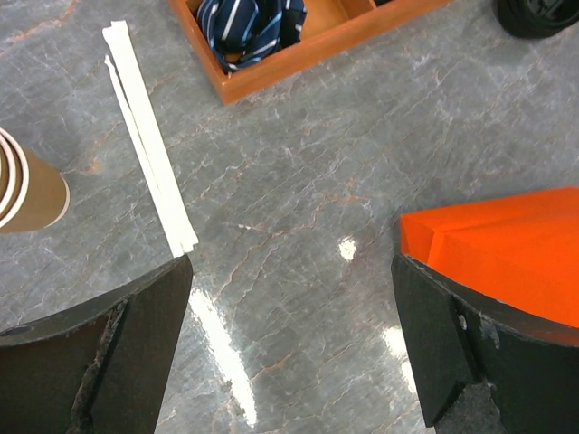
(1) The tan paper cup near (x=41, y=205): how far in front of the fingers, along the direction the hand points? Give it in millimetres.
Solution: 108 millimetres
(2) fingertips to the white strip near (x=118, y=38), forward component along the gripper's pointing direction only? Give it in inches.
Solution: 11.4 inches
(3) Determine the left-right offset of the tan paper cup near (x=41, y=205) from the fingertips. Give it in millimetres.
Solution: 203 millimetres left
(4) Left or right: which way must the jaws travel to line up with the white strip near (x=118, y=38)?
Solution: left
